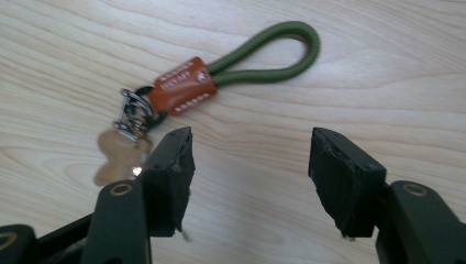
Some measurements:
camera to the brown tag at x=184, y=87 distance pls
It's roughly 0.137 metres from the lens.
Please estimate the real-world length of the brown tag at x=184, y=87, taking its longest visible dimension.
close to 0.038 metres
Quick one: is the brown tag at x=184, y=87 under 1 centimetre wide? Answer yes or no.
no
